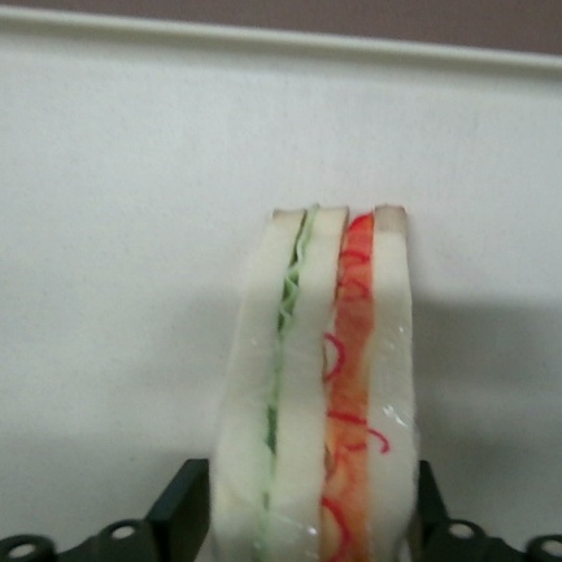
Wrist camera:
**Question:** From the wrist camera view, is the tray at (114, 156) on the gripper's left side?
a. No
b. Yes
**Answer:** b.

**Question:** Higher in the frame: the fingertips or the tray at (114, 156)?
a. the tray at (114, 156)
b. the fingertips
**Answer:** a.

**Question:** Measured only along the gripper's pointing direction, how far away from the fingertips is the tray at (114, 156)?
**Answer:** 1.0 inches

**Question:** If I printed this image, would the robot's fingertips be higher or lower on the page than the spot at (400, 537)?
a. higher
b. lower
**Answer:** a.

